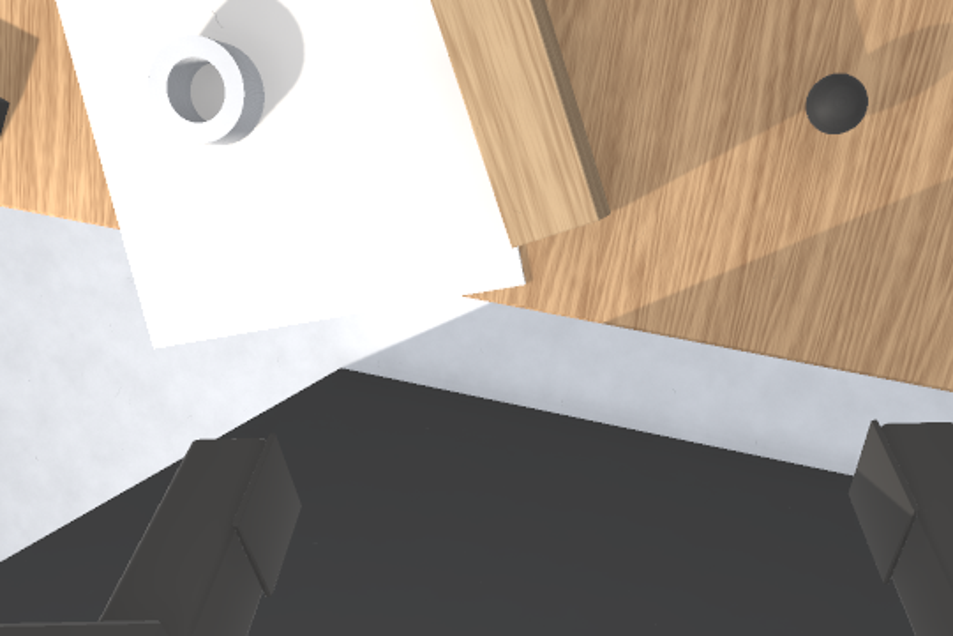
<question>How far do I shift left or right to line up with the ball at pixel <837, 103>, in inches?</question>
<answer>right by 4.7</answer>
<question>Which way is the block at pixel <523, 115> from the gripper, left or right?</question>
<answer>left</answer>
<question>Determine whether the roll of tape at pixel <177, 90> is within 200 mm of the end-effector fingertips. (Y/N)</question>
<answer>N</answer>
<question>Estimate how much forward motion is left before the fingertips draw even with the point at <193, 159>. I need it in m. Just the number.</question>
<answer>0.296</answer>
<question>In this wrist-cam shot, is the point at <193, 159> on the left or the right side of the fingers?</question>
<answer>left</answer>
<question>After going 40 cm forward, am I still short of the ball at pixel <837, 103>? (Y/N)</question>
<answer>N</answer>
